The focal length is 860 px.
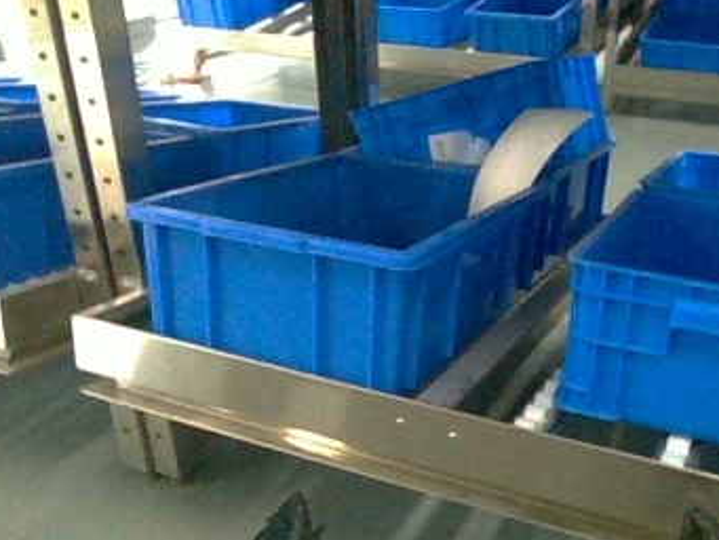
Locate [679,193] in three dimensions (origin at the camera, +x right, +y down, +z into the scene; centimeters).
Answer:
(43.1, -10.4, 112.3)

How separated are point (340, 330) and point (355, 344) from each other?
21 millimetres

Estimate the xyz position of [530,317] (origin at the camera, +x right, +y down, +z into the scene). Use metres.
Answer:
(0.213, 0.060, 1.047)

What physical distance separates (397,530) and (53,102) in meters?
0.711

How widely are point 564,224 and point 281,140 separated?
22.18 inches

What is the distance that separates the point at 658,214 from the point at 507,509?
53.1 centimetres

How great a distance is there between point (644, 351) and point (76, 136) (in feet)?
2.367

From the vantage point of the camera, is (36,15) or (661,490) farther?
(36,15)

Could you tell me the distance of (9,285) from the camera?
1183 millimetres

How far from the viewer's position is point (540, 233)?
3.984 feet

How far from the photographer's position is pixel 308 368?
885 mm

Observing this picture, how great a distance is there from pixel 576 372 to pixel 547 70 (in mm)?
593

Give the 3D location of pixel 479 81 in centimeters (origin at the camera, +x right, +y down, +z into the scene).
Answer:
(17.4, -27.2, 124.3)

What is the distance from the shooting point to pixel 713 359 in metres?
0.751

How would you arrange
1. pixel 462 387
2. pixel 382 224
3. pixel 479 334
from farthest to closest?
pixel 382 224, pixel 479 334, pixel 462 387

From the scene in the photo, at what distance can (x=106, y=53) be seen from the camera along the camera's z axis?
1034 millimetres

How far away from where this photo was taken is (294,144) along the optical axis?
5.365ft

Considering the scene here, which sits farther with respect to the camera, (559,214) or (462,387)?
(559,214)

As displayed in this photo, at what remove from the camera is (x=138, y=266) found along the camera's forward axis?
112.8 cm

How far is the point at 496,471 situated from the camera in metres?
0.789

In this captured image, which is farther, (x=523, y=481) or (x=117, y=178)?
(x=117, y=178)

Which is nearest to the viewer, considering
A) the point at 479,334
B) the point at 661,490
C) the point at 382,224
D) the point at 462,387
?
the point at 661,490

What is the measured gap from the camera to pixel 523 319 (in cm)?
104.1
